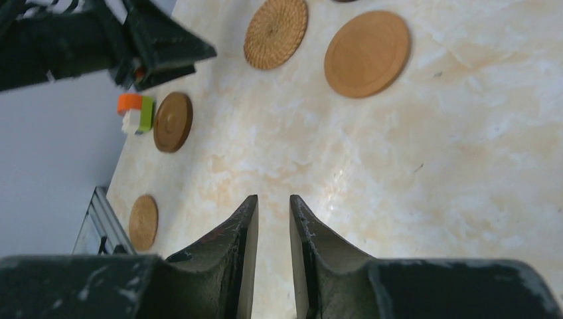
The spot at (x=356, y=238) lies at roughly 27 cm from the camera.
Between the spot at (x=38, y=80) and the spot at (x=523, y=231), the more distant from the lens is the spot at (x=38, y=80).
The distance between the lens and the spot at (x=359, y=157) is 28 cm.
From the viewpoint of this photo, the spot at (x=131, y=83) is 31 cm away.
